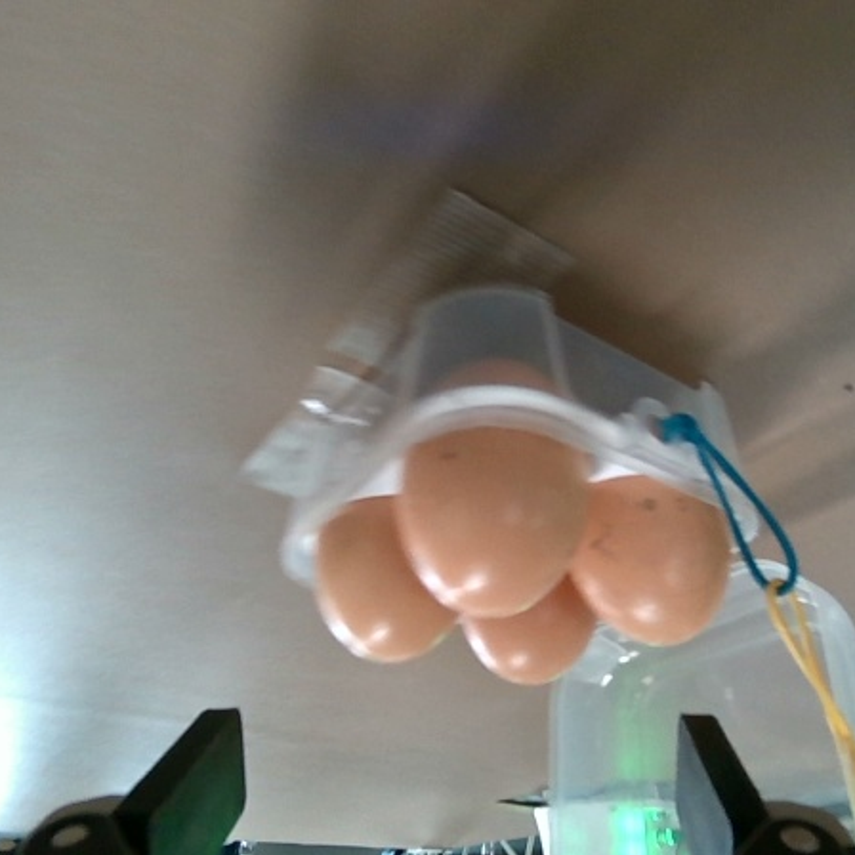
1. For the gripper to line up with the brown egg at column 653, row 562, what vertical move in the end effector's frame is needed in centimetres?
up: 3.5 centimetres
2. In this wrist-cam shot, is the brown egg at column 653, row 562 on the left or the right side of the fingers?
right
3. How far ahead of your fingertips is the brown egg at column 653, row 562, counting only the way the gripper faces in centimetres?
1.3 centimetres
